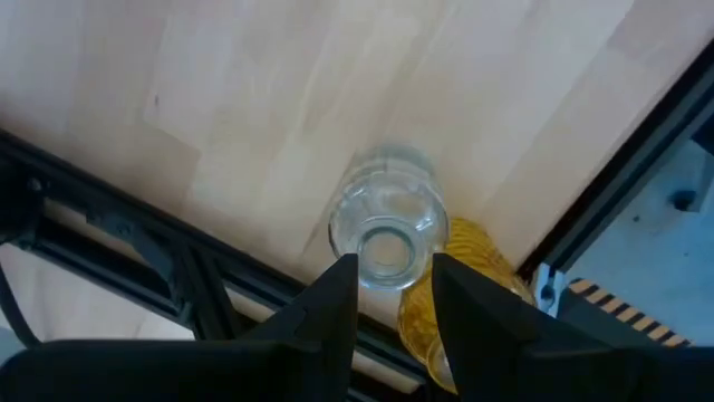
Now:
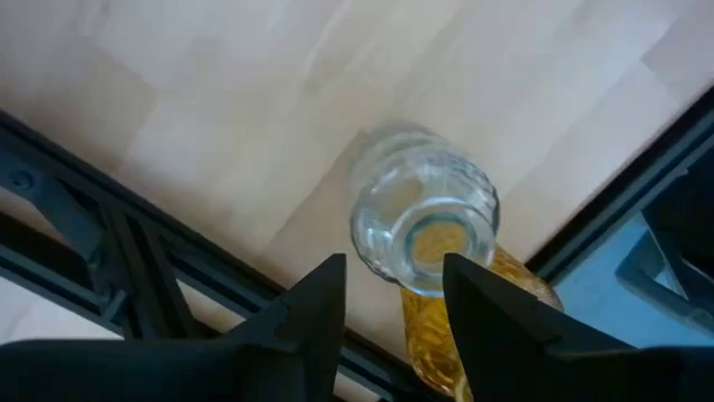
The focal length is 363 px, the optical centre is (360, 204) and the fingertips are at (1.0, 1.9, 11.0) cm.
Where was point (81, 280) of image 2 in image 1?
[167, 295]
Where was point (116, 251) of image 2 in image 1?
[183, 275]
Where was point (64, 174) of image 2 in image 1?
[147, 223]
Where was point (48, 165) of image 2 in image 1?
[138, 218]
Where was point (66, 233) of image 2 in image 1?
[151, 264]
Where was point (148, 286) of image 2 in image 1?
[207, 299]
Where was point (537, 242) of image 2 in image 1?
[534, 237]
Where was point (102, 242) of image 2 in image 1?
[173, 269]
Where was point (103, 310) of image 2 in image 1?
[179, 316]
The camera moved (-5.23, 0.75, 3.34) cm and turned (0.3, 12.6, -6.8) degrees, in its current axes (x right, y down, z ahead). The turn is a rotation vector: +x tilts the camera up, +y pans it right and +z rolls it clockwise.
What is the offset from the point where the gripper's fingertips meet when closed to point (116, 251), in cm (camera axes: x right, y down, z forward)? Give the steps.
Same point in image 1: (183, 275)
Lens distortion: small
Without the rotation = (183, 275) rotated by (-0.3, -12.6, 6.8) degrees = (61, 258)
Shift in x = 61 - 116 = -55 px
Pixels from centre = 61 - 360 = -299 px
Depth = (focal length · move right - pixels from centre · move ahead) / shift = (363 · (-5.23) - (-299) · 3.34) / (-55) = (-1898.49 - (-998.66)) / (-55) = -899.83 / (-55) = 16.4 cm
Right of the camera ≈ -11.2 cm
Down from the camera ≈ 2.1 cm
Offset = (right, down, depth) - fingertips = (-11.2, 2.1, 16.4) - (1.0, 1.9, 11.0) = (-12.2, 0.2, 5.4) cm
Would closing now pinch that exact spot? no
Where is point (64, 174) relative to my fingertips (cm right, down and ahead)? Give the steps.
Same point in image 1: (147, 223)
Lens distortion: small
Without the rotation = (147, 223) rotated by (-0.3, -12.6, 6.8) degrees = (20, 193)
Shift in x = 20 - 64 = -44 px
Pixels from centre = 20 - 360 = -340 px
Depth = (focal length · move right - pixels from centre · move ahead) / shift = (363 · (-5.23) - (-340) · 3.34) / (-44) = (-1898.49 - (-1135.6)) / (-44) = -762.89 / (-44) = 17.3 cm
Right of the camera ≈ -14.3 cm
Down from the camera ≈ -1.5 cm
Offset = (right, down, depth) - fingertips = (-14.3, -1.5, 17.3) - (1.0, 1.9, 11.0) = (-15.3, -3.4, 6.3) cm
Would closing now pinch that exact spot? no
